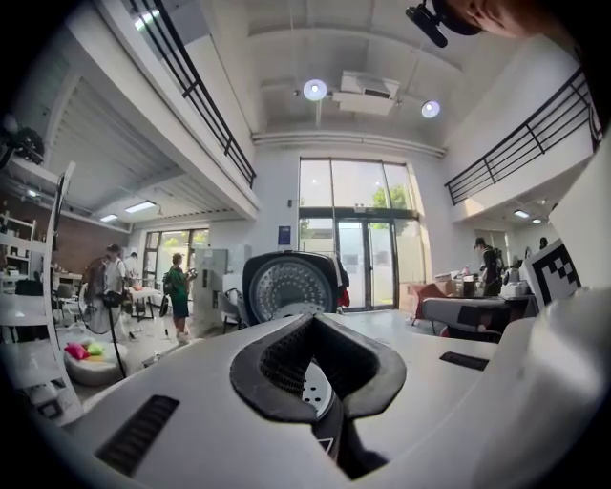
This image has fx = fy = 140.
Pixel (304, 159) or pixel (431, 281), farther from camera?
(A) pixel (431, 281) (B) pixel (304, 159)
B
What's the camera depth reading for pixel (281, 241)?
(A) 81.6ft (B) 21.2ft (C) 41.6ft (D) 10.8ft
D
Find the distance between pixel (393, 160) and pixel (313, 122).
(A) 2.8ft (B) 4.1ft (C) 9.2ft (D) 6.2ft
C
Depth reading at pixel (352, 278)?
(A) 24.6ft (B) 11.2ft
B
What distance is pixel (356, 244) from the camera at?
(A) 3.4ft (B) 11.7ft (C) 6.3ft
B
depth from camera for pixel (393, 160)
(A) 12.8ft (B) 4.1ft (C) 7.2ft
A
